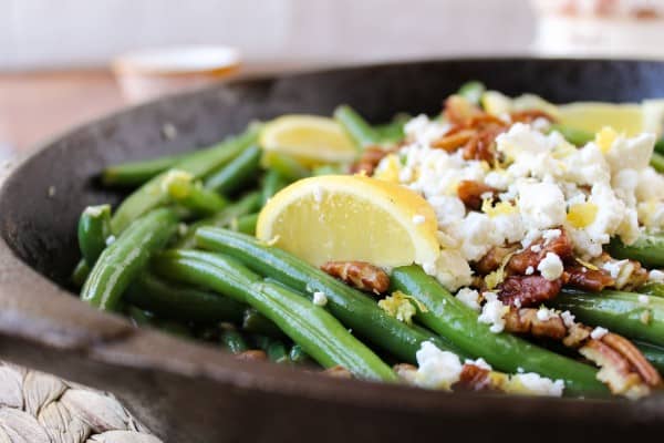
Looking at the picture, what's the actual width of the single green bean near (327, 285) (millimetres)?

Around 8 millimetres

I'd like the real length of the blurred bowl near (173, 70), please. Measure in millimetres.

Around 74 millimetres

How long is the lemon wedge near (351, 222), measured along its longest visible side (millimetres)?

Around 53 millimetres

